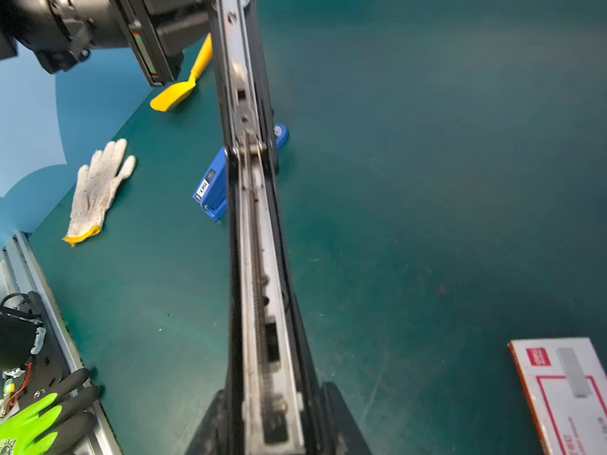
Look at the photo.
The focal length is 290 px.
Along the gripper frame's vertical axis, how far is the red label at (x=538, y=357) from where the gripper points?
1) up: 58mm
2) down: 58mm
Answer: 2)
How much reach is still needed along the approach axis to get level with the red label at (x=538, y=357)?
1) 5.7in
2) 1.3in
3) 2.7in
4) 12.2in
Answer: 3)
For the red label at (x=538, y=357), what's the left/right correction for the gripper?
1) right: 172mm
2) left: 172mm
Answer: 1)
